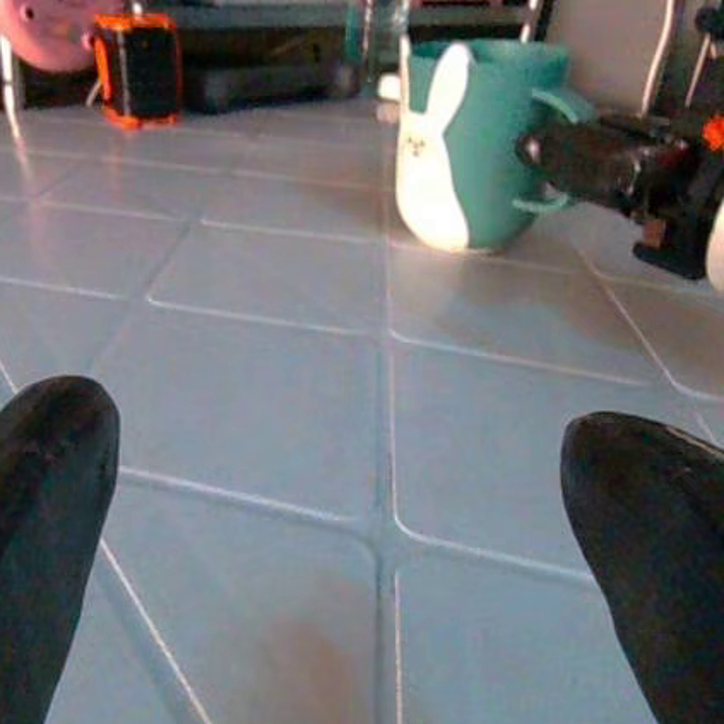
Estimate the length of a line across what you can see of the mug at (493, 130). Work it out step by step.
Actual span ≈ 10.3 cm
Edge pixels: (493, 40), (493, 249)
Span in pixels = 249 − 40 = 209 px
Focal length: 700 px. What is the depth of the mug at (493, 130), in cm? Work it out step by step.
Distance = focal length × actual span / span in pixels = 700 × 10.3 / 209 = 34.5 cm
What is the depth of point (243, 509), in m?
0.191
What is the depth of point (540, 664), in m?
0.150
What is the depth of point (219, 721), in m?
0.137
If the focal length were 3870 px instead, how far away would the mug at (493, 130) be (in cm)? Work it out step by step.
Distance = focal length × actual span / span in pixels = 3870 × 10.3 / 209 = 190.7 cm
